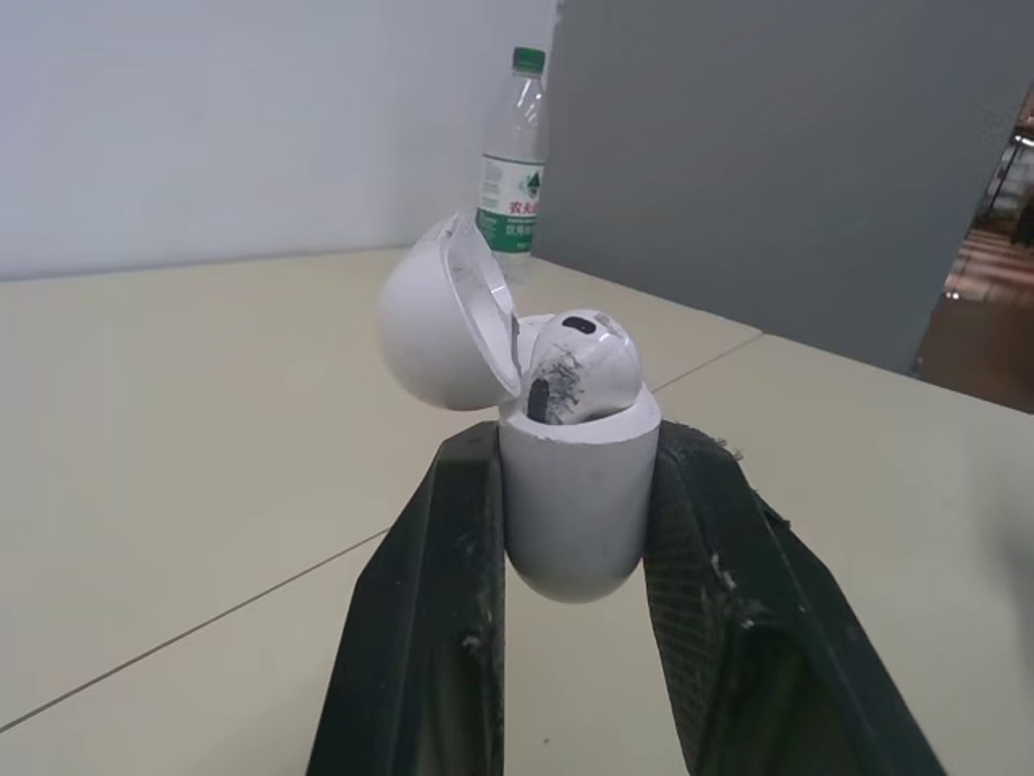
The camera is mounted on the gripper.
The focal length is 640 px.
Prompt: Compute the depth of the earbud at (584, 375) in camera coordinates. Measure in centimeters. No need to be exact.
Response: That's 8 cm.

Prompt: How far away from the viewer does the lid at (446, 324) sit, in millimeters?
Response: I'd estimate 71 mm.

